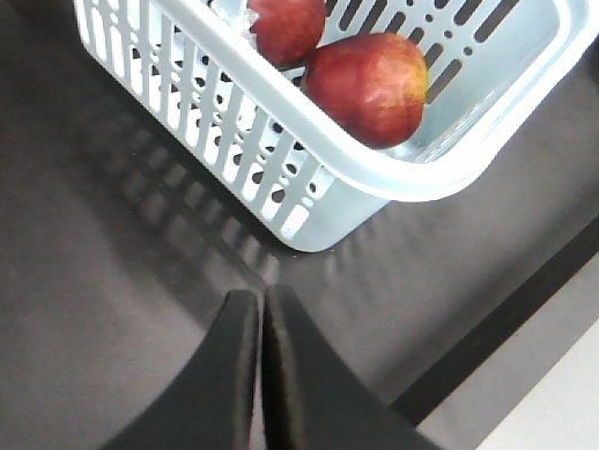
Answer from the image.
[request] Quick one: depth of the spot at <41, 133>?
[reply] 34.4 cm
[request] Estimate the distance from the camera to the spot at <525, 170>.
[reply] 43.9 cm
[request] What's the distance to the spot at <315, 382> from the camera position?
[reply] 8.2 cm
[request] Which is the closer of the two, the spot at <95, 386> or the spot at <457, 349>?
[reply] the spot at <95, 386>
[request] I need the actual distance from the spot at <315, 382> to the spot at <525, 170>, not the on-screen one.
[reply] 39.9 cm
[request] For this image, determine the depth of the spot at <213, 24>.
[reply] 22.5 cm
